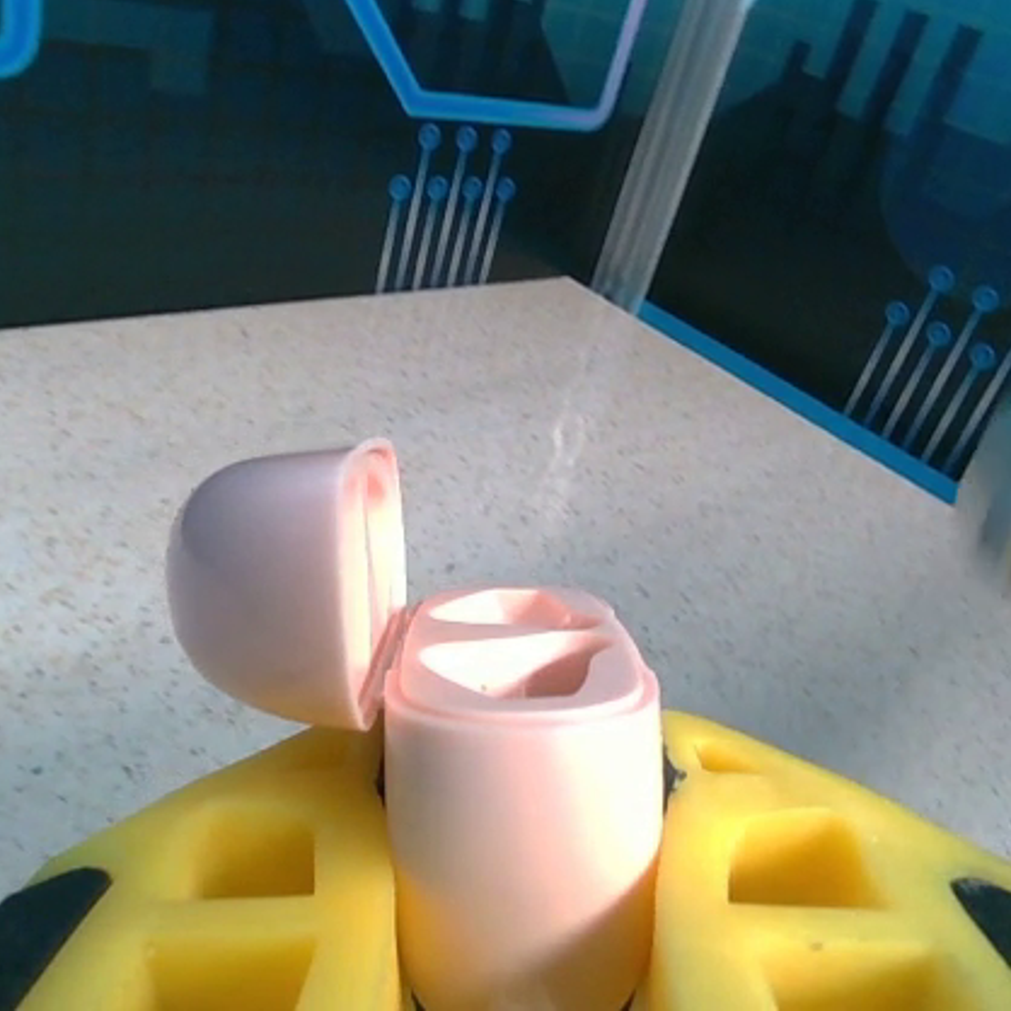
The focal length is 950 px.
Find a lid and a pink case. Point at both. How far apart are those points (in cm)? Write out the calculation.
Lid: at (284, 579), depth ≈ 6.6 cm
Pink case: at (518, 780), depth ≈ 6.0 cm
Gap across the image ≈ 2.0 cm
Depth gap = 6.6 − 6.0 = 0.6 cm
Straight-line distance = √(gap across the image² + depth gap²) = √(2.0² + 0.6²) = 2.1 cm
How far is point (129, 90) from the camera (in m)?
0.529
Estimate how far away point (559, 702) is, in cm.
6.4
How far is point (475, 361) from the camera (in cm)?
67.7
